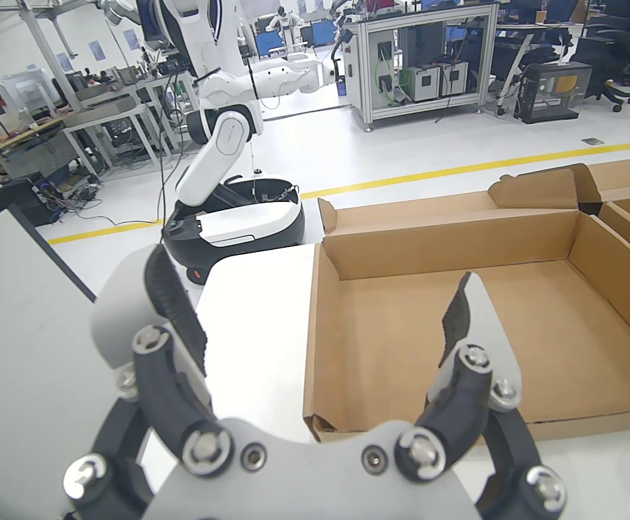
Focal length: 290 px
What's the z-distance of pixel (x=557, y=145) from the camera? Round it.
around 2.1 meters
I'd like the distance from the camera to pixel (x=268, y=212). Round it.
around 1.4 meters
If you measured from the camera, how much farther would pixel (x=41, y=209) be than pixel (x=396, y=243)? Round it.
around 2.2 meters
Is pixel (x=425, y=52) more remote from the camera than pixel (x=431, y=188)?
yes
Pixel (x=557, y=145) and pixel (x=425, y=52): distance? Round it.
around 1.7 meters
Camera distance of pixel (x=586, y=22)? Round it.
around 2.4 meters
